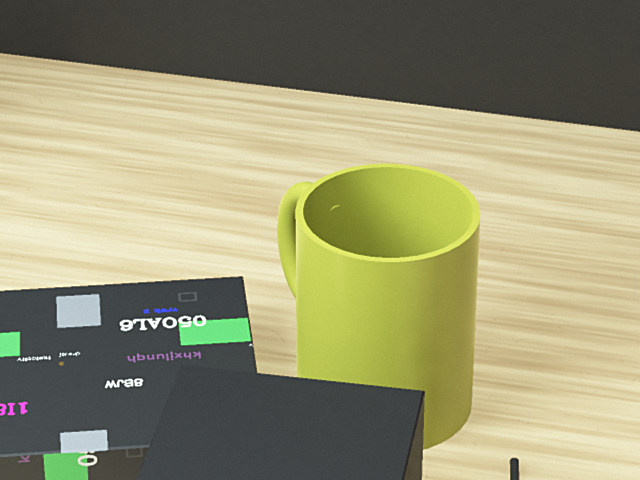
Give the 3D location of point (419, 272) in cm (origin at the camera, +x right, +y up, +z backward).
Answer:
(4.1, -1.3, -97.8)

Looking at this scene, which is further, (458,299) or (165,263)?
(165,263)

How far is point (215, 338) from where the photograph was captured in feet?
3.45

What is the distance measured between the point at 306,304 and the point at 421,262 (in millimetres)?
61

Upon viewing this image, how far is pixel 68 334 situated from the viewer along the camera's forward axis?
105.5cm

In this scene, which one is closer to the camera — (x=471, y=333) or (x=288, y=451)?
(x=288, y=451)

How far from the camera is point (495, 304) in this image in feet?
3.69

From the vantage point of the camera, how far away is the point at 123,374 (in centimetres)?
103.0

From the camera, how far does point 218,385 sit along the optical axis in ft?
3.09

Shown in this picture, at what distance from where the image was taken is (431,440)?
103.0cm

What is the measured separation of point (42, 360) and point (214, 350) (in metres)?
0.08

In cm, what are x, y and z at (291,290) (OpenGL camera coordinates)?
(-1.3, -2.3, -108.4)

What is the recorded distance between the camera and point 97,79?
1309mm

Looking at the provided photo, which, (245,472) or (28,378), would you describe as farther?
(28,378)

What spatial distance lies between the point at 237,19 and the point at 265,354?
0.855 ft

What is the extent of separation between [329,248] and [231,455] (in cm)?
11.6

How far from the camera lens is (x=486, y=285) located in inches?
44.81
